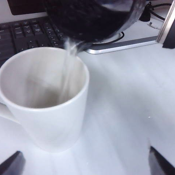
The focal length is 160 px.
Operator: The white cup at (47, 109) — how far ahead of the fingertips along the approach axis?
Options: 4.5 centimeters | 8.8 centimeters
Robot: 4.5 centimeters
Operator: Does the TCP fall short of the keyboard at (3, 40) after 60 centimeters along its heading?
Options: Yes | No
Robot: No
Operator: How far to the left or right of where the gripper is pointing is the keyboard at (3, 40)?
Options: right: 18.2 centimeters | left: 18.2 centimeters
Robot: left: 18.2 centimeters
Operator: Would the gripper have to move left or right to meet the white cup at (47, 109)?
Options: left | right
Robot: left
